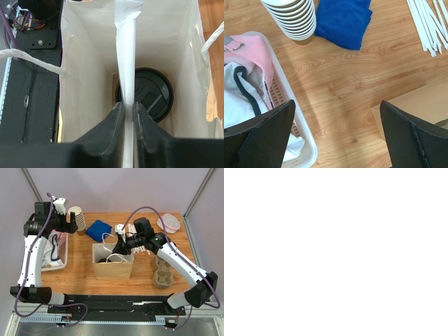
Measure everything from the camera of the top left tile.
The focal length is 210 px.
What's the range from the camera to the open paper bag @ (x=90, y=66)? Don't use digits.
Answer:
twenty-six centimetres
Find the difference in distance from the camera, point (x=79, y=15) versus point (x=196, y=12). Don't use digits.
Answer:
four centimetres
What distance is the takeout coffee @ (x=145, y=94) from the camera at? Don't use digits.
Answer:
thirty-one centimetres
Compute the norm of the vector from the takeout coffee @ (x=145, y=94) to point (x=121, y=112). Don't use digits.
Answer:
nineteen centimetres
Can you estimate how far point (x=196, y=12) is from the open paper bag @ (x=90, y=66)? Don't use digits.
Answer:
fourteen centimetres
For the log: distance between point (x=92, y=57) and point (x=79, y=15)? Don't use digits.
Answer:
seven centimetres
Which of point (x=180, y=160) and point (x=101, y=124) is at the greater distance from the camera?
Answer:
point (x=101, y=124)
